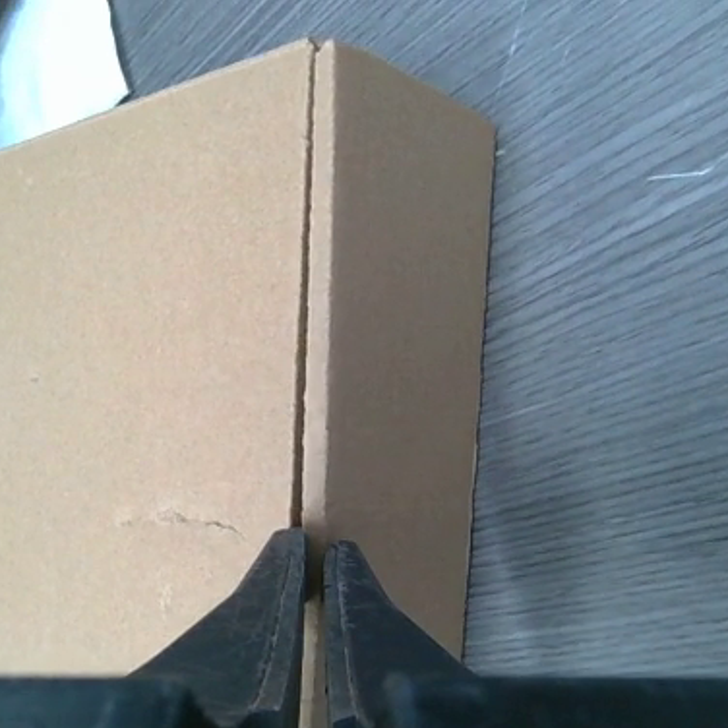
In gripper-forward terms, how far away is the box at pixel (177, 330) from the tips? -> 52 mm.
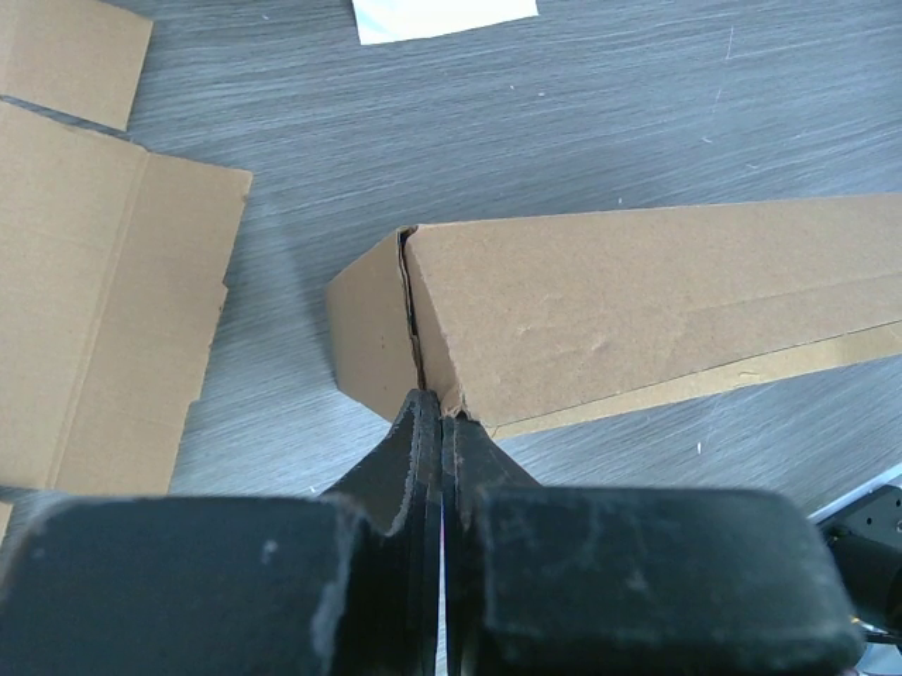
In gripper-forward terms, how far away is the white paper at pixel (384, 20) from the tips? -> 272 mm.
